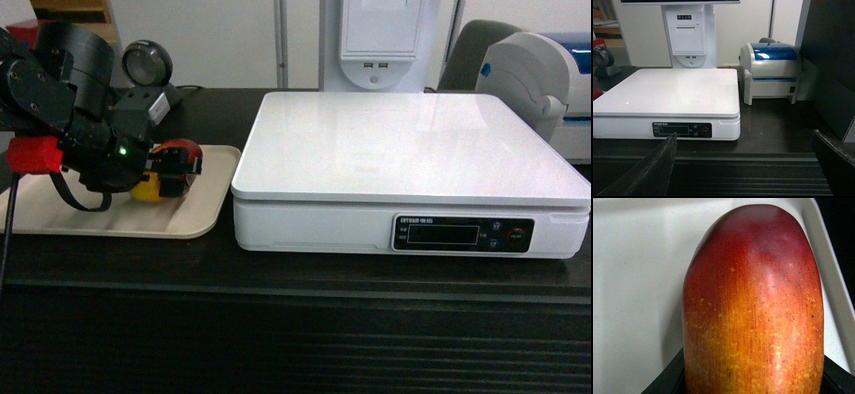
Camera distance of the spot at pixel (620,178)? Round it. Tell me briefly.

I'd say 7 cm.

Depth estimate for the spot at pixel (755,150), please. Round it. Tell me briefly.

The depth is 38 cm.

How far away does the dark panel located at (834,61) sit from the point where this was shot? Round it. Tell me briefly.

Depth: 33 cm.

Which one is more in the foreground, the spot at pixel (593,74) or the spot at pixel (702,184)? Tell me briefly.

That would be the spot at pixel (702,184).

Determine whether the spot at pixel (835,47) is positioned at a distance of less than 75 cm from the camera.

Yep.

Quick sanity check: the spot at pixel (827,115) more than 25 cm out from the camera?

Yep.

